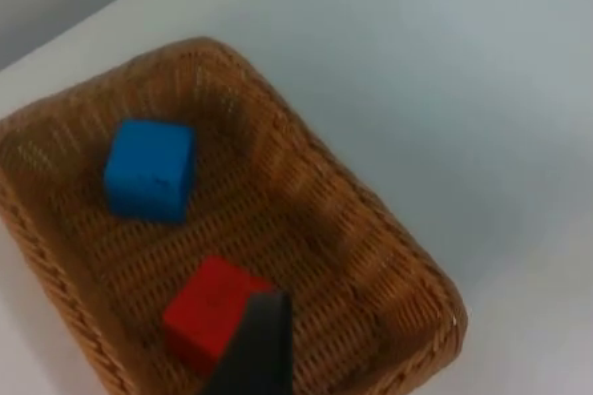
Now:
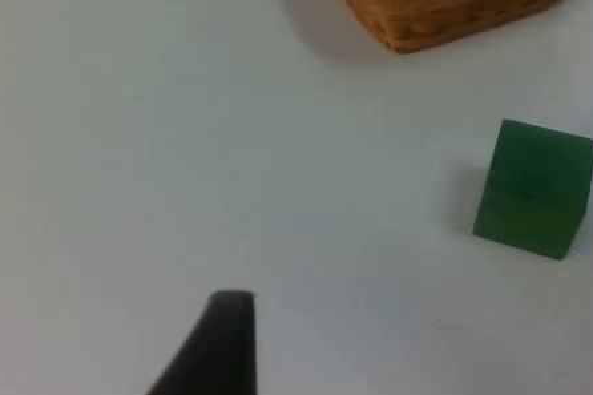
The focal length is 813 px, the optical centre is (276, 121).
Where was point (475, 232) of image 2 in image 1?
out of view
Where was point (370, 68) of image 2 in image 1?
out of view
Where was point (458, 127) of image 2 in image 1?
out of view
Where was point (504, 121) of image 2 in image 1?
out of view
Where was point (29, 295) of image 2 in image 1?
out of view
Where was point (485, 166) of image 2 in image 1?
out of view
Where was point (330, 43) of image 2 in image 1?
out of view
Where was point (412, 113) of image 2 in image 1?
out of view
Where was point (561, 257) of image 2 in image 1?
out of view
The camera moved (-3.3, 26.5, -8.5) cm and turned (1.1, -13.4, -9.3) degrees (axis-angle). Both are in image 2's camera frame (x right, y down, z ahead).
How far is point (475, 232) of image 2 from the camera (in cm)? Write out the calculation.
Same point in image 1: out of view, so can't triangulate
Estimated depth ~ 45.2 cm
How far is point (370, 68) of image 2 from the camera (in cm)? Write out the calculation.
Same point in image 1: out of view, so can't triangulate
Estimated depth ~ 53.9 cm
